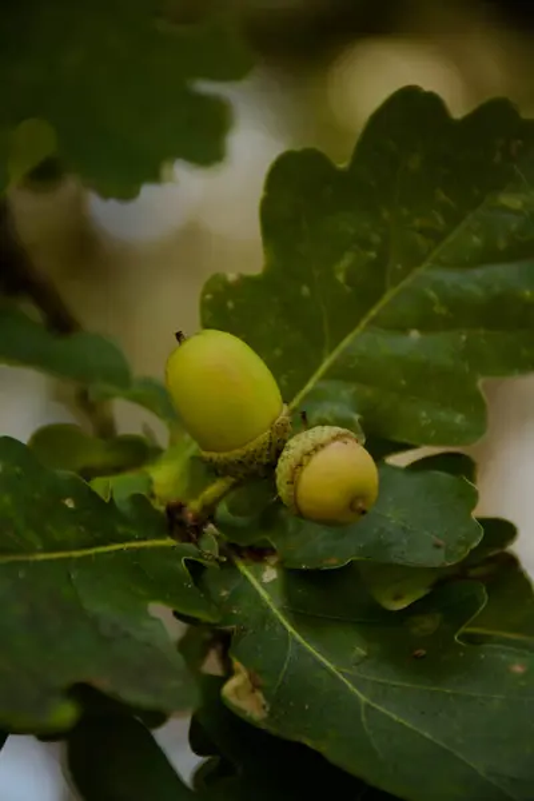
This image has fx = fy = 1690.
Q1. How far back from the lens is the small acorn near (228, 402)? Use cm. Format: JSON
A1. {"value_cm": 26.6}

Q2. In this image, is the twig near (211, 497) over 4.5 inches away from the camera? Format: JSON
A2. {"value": true}

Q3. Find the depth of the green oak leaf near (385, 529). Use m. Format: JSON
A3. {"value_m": 0.282}

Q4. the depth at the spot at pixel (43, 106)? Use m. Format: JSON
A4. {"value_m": 0.394}

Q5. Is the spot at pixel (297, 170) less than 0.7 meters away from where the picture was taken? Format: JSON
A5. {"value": true}

